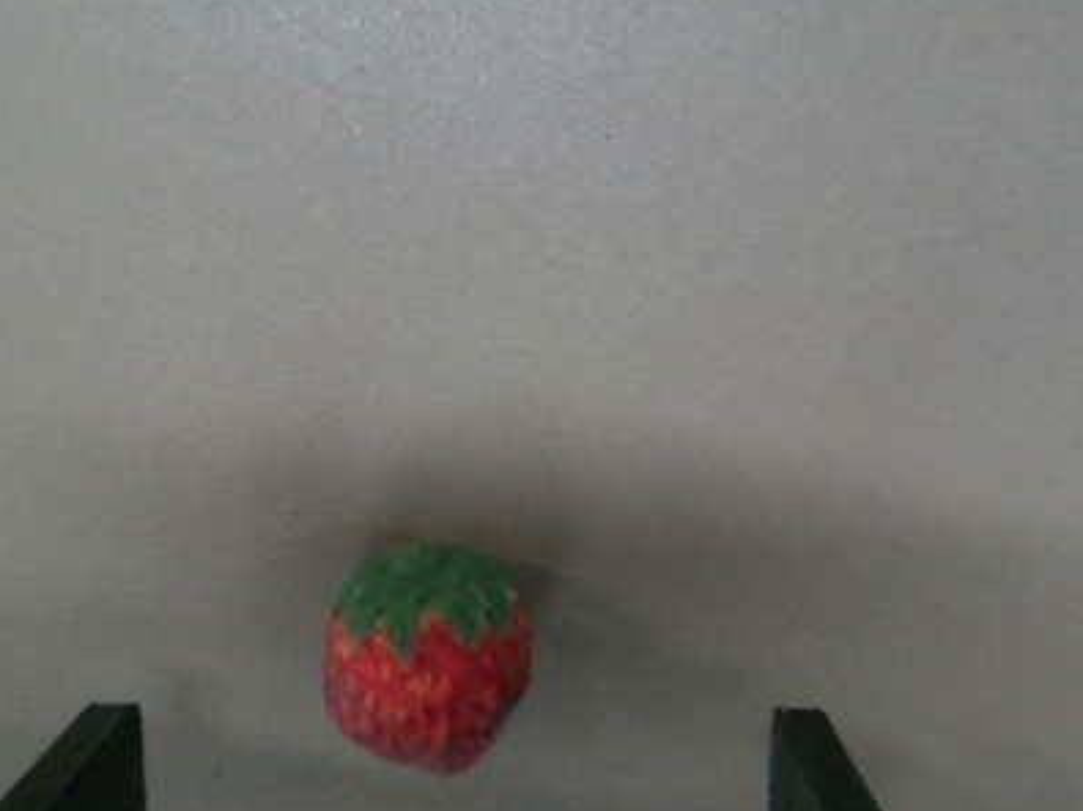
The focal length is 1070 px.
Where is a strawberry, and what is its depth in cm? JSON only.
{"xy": [429, 626], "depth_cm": 15.1}
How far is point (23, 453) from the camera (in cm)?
17.4
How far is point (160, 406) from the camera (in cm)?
17.3
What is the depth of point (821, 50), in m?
0.168
